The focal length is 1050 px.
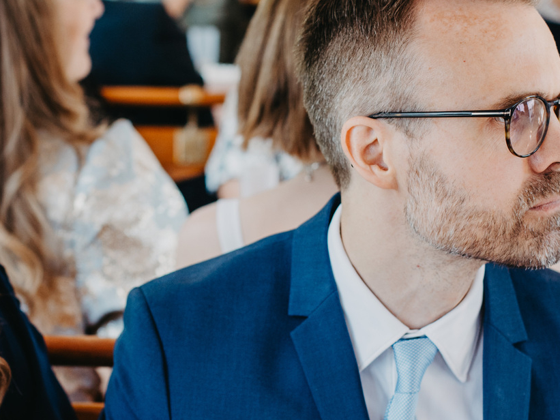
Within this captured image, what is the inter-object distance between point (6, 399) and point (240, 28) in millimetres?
3468

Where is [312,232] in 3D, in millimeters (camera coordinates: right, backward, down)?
(42, -1393, 29)

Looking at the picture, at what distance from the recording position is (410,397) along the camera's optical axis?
4.27ft

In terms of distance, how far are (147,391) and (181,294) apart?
0.13 metres

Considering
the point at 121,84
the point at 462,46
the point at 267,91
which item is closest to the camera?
the point at 462,46

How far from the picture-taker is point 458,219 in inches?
50.4

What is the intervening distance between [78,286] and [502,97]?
1195 mm

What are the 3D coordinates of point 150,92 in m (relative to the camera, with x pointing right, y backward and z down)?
(-0.45, -3.64, -0.41)

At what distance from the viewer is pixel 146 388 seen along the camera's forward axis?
1.31 metres

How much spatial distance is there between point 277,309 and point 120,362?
213 millimetres

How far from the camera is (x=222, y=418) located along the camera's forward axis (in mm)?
1279

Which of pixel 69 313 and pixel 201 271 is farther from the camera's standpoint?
pixel 69 313

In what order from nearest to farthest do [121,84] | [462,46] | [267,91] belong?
[462,46], [267,91], [121,84]

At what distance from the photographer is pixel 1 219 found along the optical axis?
209 centimetres

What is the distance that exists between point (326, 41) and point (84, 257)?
3.10ft

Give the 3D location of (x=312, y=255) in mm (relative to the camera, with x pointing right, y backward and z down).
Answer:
(42, -1370, 59)

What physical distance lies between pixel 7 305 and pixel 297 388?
1.75ft

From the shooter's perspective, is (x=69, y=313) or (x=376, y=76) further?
(x=69, y=313)

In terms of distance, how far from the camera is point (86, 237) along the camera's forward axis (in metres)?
2.15

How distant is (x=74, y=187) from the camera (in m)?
2.14

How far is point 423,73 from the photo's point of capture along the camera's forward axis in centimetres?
128

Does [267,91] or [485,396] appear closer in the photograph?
[485,396]

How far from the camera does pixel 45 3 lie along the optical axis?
7.01 feet
